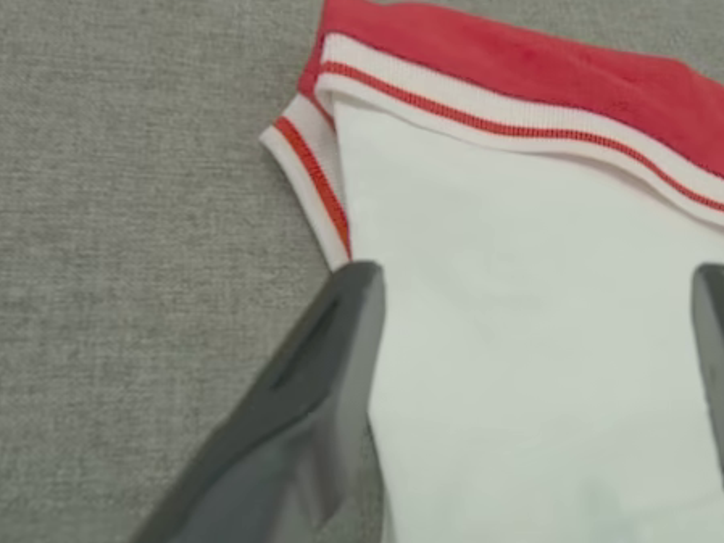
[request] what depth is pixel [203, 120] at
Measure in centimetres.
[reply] Close to 19.1 cm.
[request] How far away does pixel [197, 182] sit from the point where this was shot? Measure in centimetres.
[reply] 18.1 cm.
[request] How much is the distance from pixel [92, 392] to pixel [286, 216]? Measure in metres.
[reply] Around 0.053 m, point to point.
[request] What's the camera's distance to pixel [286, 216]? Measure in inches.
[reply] 7.1 in, roughly.
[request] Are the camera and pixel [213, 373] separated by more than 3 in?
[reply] Yes
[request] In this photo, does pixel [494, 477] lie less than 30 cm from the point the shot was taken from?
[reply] Yes
